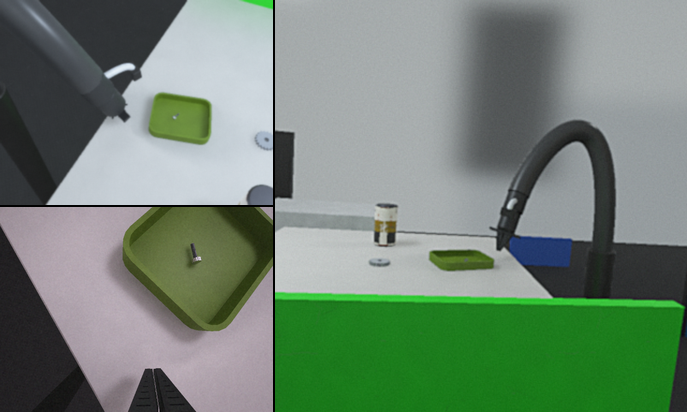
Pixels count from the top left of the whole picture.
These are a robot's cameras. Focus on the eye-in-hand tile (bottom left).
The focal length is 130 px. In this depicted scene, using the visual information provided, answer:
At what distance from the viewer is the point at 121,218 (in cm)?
13.9

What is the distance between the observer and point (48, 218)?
5.03 inches

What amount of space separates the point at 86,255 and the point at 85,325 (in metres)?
0.070

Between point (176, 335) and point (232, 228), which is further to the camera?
point (232, 228)

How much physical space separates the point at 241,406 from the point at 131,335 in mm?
137

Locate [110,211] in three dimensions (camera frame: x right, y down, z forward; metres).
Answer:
(-0.029, -0.107, 0.138)

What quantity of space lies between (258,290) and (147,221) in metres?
0.154

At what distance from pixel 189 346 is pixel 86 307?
112mm

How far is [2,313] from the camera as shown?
2.732 feet

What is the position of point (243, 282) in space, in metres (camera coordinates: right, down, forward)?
(0.120, -0.030, 0.140)

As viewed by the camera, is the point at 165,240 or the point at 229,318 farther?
the point at 165,240

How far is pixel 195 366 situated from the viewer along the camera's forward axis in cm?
12.9

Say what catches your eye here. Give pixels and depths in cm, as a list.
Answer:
- bolt [194, 254]: 13.6 cm
- tray [222, 268]: 14.5 cm

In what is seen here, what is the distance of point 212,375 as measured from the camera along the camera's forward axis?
0.428 ft

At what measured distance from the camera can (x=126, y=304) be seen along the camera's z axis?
12.8 centimetres

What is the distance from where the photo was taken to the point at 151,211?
0.120 meters

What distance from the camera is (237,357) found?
0.137 metres

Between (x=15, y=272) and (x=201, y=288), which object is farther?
(x=15, y=272)
